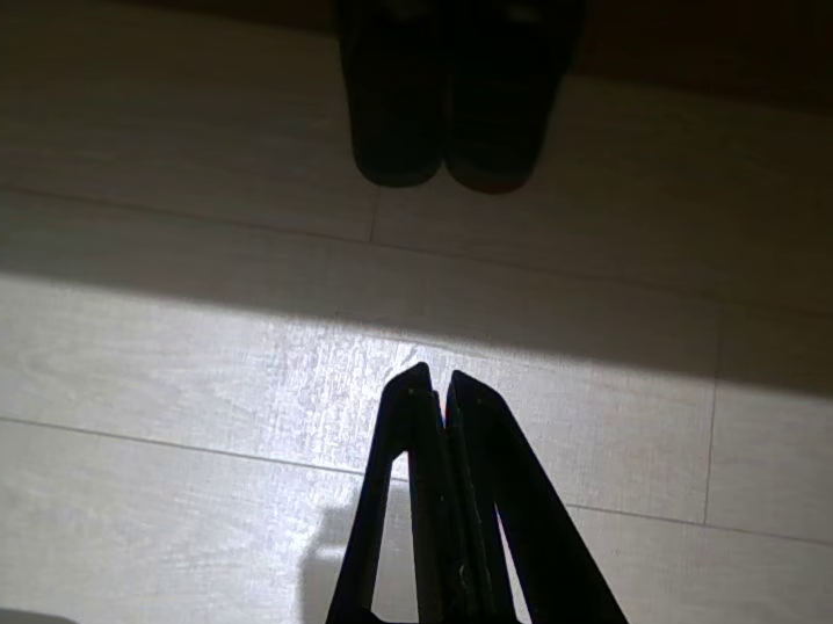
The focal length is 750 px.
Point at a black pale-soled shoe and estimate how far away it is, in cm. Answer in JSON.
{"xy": [393, 38], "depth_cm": 63.6}
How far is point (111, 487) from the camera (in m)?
0.60
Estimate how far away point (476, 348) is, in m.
0.62
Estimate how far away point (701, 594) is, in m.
0.60
